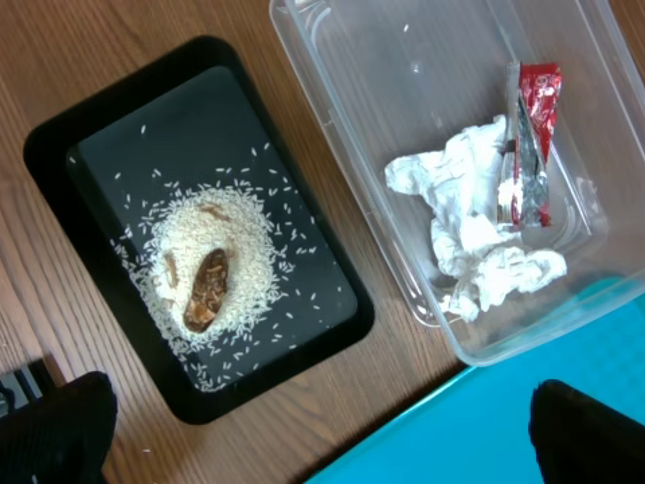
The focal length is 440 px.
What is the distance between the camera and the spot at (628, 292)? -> ~29.3 centimetres
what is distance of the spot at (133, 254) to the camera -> ~37.6 centimetres
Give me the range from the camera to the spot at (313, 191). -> ~38.0 centimetres
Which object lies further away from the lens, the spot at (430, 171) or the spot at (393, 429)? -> the spot at (393, 429)
